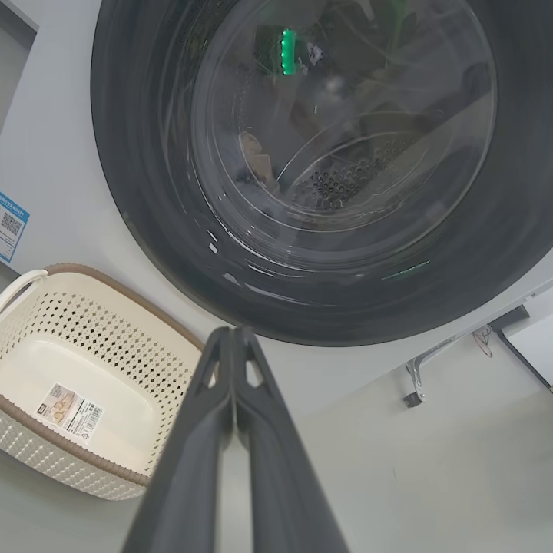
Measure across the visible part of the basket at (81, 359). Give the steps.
True size ≈ 24.7 cm
Endpoints: (36, 469), (114, 281)
Size in pixels = √((114 - 36)² + (469 - 281)²) = 204 px
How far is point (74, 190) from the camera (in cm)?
47.2
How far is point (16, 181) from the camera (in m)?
0.484
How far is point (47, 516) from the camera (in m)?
0.437
